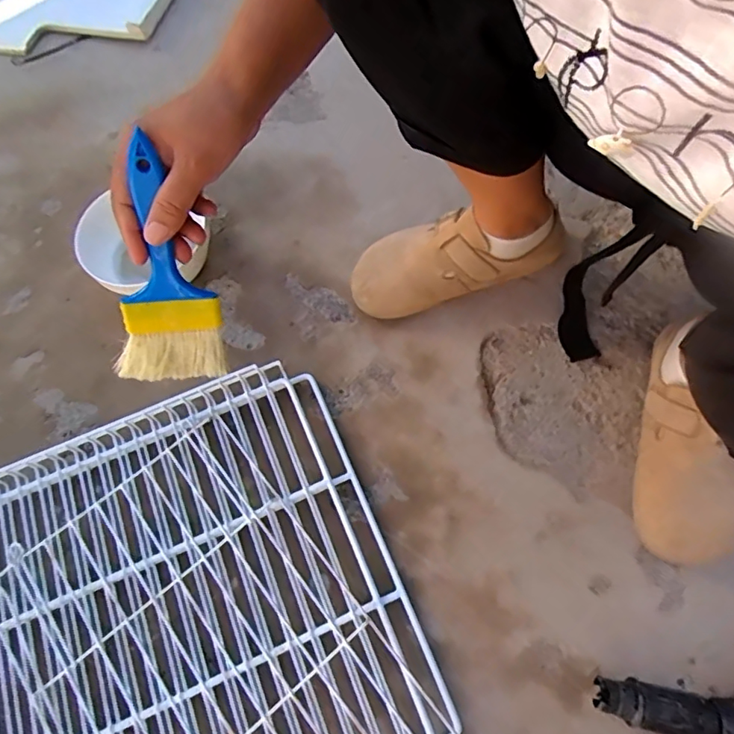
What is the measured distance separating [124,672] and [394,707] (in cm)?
23.6

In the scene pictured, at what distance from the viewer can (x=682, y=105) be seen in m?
0.186

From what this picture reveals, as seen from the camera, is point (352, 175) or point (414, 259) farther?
point (352, 175)

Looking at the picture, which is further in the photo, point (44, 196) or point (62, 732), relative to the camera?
point (44, 196)

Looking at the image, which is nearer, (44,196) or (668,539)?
(668,539)

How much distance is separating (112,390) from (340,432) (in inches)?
9.88

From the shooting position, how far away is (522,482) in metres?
0.532

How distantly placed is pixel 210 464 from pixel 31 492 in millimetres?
179

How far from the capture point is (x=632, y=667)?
0.469 metres

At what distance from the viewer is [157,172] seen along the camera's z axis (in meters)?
0.354

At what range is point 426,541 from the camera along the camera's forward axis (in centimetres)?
51.4

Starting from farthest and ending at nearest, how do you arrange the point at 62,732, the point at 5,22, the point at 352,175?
the point at 5,22, the point at 352,175, the point at 62,732

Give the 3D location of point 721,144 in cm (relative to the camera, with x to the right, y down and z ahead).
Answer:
(12.7, -8.0, 19.1)

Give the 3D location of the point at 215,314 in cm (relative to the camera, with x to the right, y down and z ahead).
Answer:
(-11.9, -4.1, 41.5)

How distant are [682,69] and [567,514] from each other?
42.6 cm

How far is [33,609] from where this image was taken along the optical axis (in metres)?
0.485

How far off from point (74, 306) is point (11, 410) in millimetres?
132

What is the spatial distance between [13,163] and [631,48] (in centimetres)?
78.5

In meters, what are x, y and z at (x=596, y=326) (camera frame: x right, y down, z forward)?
(0.253, -0.045, 0.589)

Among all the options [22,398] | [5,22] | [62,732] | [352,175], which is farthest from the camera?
[5,22]

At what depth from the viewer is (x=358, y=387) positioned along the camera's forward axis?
0.576m

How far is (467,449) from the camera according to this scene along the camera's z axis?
54.7 cm

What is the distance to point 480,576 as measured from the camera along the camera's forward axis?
0.500 meters
